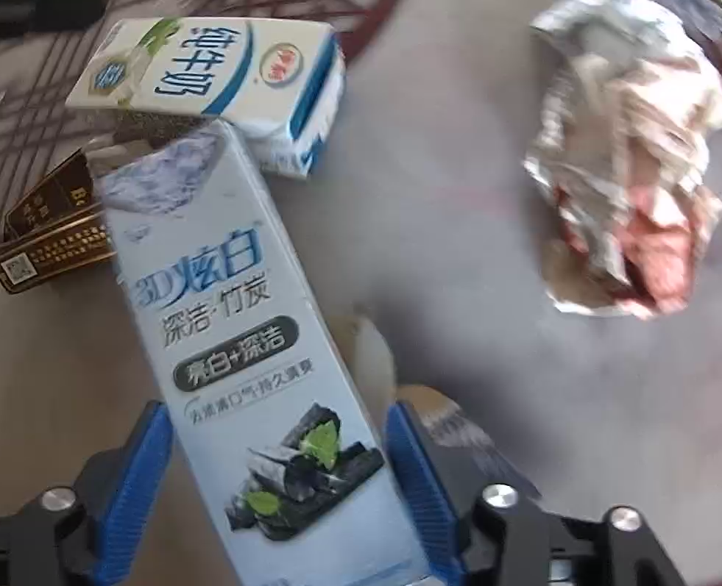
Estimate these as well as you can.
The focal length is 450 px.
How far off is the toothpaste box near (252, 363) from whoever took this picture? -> Approx. 10.9 cm
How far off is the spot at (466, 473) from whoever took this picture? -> Approx. 8.6 cm
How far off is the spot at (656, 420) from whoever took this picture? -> Approx. 13.9 cm
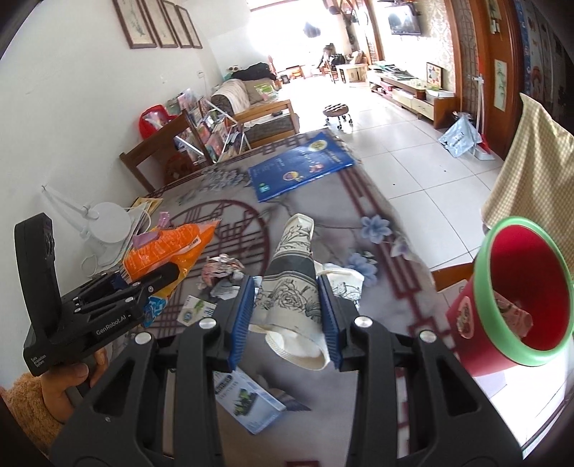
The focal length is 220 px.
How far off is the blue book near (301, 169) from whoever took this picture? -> Approx. 55.2 cm
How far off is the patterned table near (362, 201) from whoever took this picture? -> Approx. 42.5 cm
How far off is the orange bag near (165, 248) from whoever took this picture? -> Approx. 18.3 cm
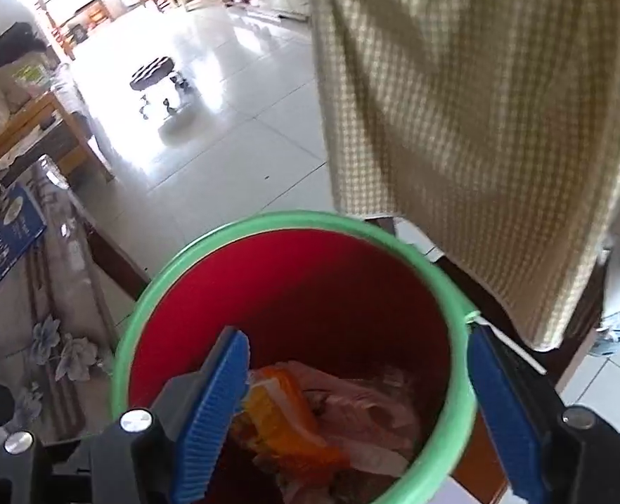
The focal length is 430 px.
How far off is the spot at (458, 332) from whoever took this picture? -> Approx. 23.8 cm
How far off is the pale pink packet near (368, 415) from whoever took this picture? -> Approx. 31.1 cm
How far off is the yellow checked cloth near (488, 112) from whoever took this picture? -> Approx. 34.0 cm
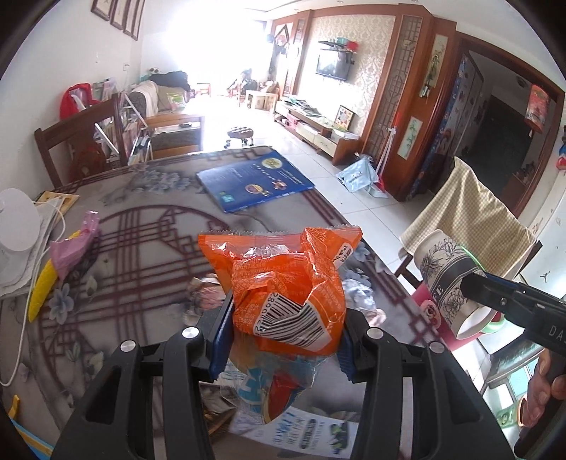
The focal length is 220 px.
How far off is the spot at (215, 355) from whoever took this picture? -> Approx. 6.9 cm
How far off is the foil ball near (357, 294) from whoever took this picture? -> Approx. 28.7 cm
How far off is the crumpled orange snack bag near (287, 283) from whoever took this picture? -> Approx. 9.5 cm
